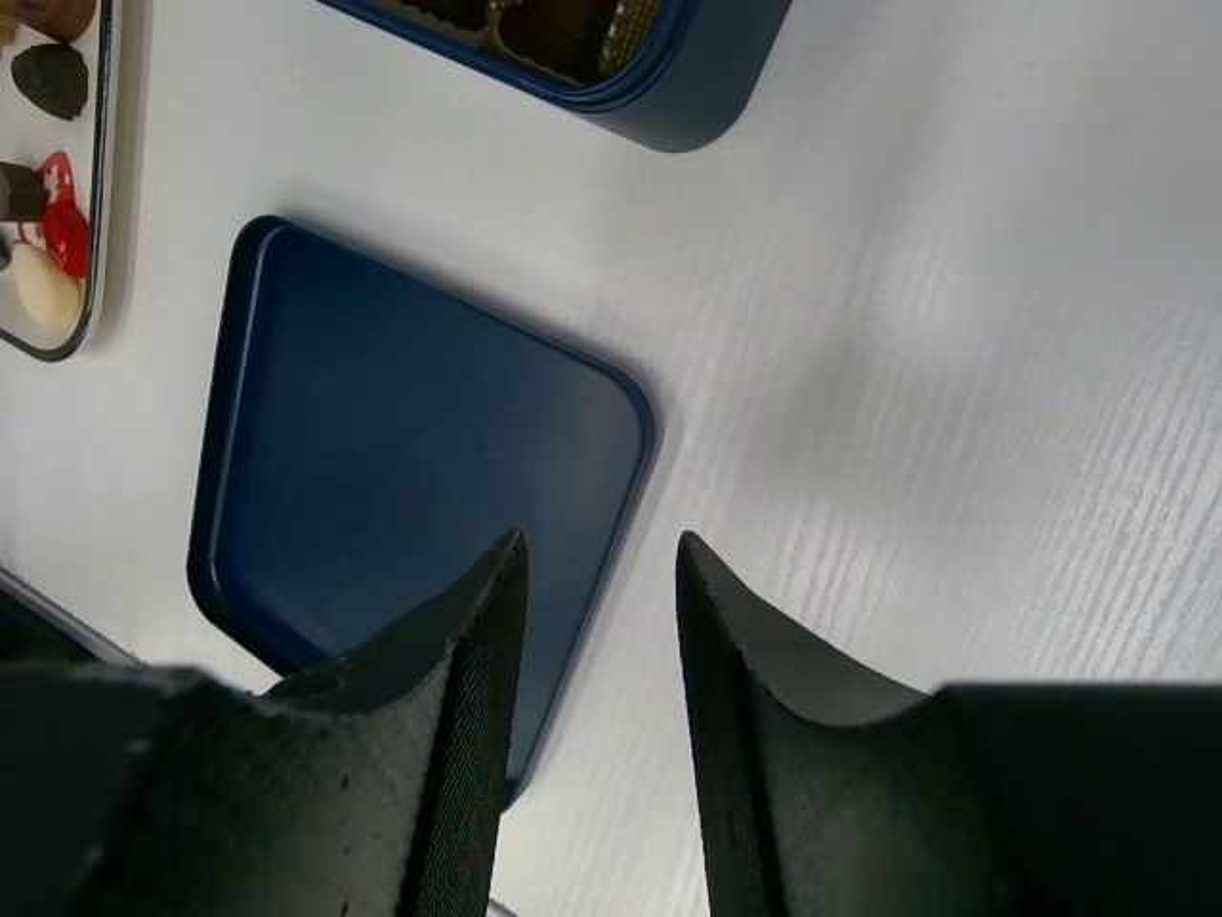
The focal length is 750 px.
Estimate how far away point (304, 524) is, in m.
0.312
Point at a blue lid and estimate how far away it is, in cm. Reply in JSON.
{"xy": [392, 425], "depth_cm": 28.1}
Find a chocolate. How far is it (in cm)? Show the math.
Position in the image: (48, 71)
Edge pixels: (49, 44), (49, 113)
Size in the image = 113 − 44 = 69 px
Physical size ≈ 2.7 cm
Distance = focal length × physical size / size in the image = 750 × 2.7 / 69 = 29.3 cm
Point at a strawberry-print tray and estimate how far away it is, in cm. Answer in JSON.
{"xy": [65, 151], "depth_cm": 33.1}
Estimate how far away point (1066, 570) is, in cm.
19.1
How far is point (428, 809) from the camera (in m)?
0.065
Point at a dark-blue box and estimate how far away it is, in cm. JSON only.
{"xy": [684, 85], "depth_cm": 17.0}
